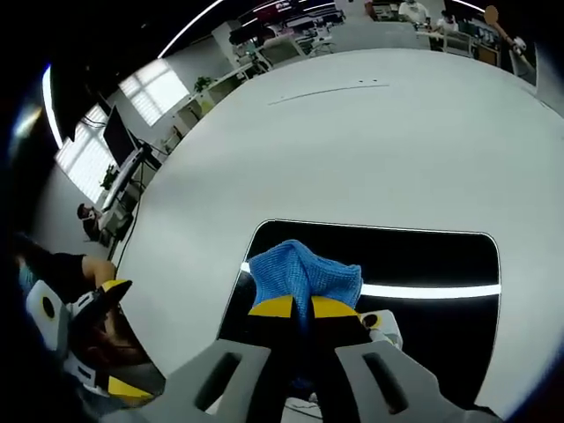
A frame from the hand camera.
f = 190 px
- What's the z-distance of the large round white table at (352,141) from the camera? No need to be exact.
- It's about 22 centimetres away.
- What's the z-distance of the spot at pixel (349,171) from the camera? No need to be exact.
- It's about 20 centimetres away.
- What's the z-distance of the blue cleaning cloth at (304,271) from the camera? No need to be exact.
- It's about 11 centimetres away.
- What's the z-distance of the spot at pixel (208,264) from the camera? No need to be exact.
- It's about 20 centimetres away.
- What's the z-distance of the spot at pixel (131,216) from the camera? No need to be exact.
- It's about 48 centimetres away.
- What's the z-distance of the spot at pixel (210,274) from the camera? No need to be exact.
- It's about 19 centimetres away.
